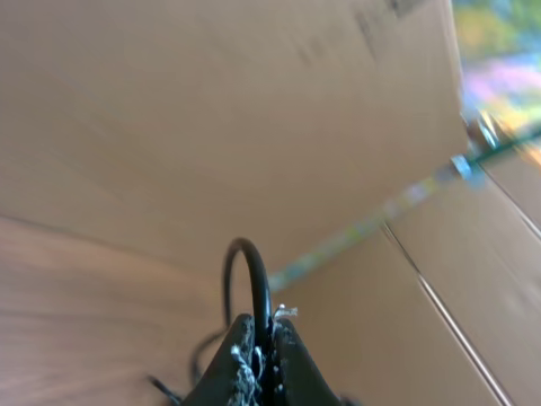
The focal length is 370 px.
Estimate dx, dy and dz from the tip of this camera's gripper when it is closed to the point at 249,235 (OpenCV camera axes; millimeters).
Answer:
(-51, 46, 820)

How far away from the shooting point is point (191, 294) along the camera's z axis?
2.816ft

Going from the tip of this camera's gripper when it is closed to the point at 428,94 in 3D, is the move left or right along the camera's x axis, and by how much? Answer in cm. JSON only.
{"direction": "right", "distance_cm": 33.4}

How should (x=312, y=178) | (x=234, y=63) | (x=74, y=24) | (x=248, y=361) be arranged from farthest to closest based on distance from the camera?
(x=312, y=178)
(x=234, y=63)
(x=74, y=24)
(x=248, y=361)

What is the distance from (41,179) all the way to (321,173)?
0.545m

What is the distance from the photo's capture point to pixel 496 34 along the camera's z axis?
42.73 inches

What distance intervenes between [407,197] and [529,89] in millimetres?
446

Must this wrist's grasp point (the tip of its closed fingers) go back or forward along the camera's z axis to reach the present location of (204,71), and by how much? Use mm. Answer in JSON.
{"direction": "forward", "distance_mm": 431}

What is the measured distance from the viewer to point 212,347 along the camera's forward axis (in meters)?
0.806

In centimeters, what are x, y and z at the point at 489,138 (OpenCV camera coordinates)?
(62.6, -18.5, 104.0)

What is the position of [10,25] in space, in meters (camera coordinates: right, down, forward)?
(-0.281, -0.192, 0.392)

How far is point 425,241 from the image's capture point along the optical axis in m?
1.056

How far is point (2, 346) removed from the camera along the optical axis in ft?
1.499

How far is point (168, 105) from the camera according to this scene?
545mm

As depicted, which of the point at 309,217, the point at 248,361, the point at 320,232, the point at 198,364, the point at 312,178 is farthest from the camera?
the point at 320,232

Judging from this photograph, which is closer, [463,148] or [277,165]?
[277,165]

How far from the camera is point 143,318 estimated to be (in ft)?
2.255

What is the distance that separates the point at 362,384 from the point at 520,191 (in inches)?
26.75

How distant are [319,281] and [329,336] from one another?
171 millimetres

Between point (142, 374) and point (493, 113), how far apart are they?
1113 mm

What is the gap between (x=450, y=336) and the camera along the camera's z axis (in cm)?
94.9

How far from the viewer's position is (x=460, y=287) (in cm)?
97.5

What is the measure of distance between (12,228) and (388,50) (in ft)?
2.243

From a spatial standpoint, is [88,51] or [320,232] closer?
[88,51]

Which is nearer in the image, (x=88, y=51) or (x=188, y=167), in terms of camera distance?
(x=88, y=51)

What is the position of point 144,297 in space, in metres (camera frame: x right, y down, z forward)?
(-0.250, 0.187, 0.726)

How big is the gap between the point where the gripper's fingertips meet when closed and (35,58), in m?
0.476
